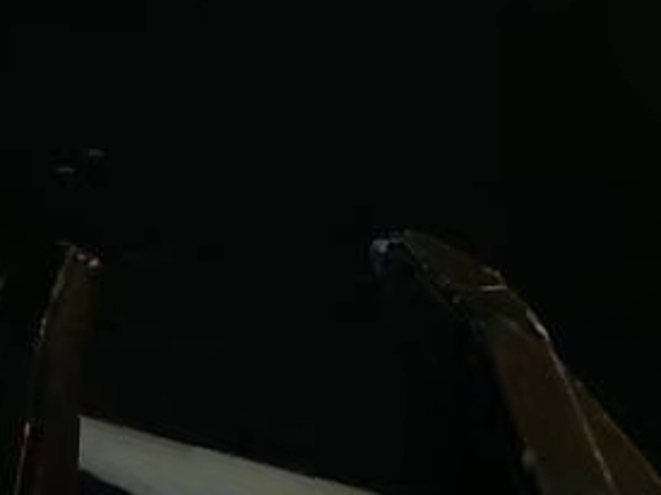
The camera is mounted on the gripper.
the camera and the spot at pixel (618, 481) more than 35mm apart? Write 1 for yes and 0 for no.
1
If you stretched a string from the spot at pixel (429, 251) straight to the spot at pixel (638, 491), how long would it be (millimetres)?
33
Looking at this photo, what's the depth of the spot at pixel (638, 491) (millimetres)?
78
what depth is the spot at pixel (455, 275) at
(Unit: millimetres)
96
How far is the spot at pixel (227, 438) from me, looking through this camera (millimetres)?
889
